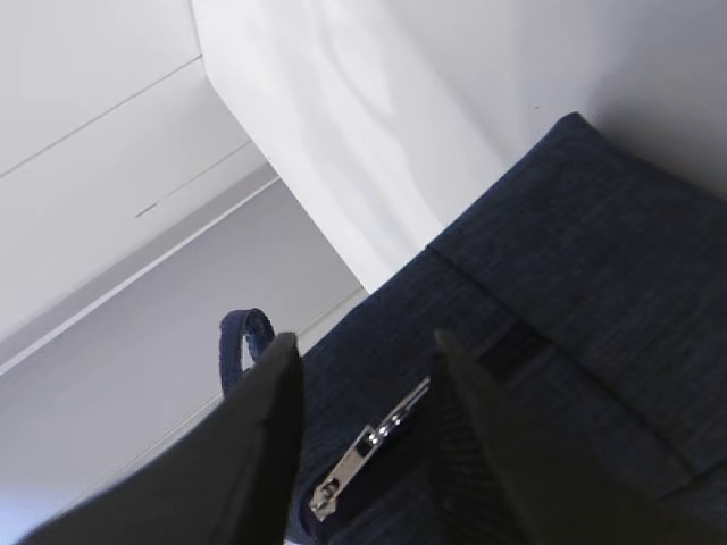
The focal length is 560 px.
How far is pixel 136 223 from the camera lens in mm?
1079

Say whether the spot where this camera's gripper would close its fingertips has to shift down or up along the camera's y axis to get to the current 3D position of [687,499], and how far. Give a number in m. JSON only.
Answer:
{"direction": "down", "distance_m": 0.035}

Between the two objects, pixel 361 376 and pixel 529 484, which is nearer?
pixel 529 484

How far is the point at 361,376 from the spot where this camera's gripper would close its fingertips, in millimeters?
46

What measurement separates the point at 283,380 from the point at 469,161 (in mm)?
256

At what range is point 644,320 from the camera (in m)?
0.15

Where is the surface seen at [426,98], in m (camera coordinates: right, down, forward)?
(0.035, -0.088, 0.321)

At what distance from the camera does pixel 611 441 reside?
0.14m

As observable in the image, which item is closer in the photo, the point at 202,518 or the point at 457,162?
the point at 202,518

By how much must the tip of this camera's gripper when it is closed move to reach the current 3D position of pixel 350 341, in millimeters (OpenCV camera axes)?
(-4, 2, 51)

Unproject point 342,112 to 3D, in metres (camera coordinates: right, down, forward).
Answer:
(-0.019, -0.111, 0.447)

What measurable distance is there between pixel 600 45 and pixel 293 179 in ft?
1.94

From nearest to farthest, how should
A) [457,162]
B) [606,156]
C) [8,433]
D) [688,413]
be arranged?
[688,413], [606,156], [457,162], [8,433]

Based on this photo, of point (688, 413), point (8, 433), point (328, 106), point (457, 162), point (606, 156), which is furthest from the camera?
point (8, 433)

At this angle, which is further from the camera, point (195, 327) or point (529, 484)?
point (195, 327)

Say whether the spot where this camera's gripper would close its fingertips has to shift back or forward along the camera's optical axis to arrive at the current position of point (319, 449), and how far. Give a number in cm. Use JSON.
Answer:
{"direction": "forward", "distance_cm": 3.6}

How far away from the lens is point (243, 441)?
7.7 centimetres

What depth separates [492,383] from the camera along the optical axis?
94 millimetres

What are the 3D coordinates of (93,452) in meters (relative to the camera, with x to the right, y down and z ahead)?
(-0.559, 0.414, 1.153)

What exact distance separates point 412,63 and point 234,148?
2.764 feet

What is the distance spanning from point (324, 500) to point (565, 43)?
0.18 metres

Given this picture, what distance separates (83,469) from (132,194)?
59.6 centimetres

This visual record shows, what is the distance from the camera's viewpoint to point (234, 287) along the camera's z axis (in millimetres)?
1254

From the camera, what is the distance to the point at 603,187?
0.18 meters

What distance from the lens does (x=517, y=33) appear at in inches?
8.93

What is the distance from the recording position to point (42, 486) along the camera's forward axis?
3.691ft

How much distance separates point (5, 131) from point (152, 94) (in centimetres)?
19.3
